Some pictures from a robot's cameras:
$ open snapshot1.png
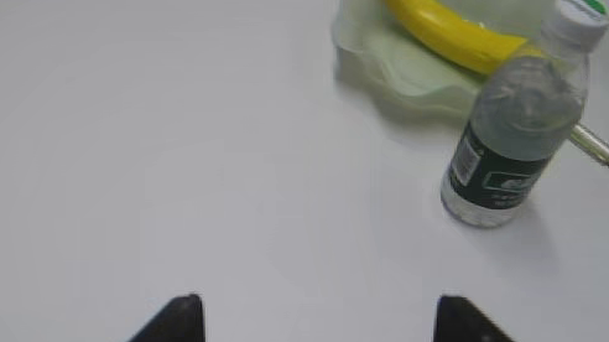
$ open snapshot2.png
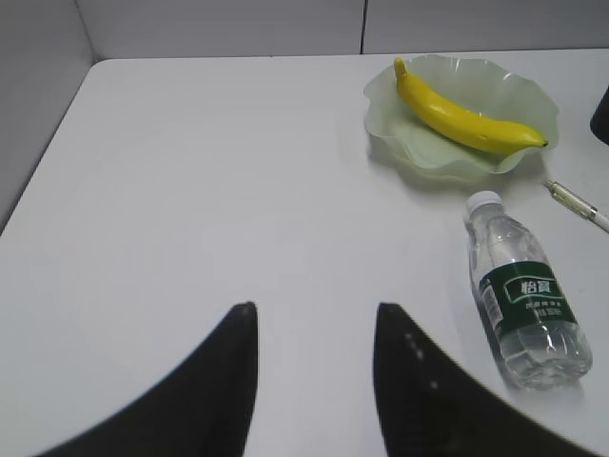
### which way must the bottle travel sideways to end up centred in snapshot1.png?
left

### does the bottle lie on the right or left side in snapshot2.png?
right

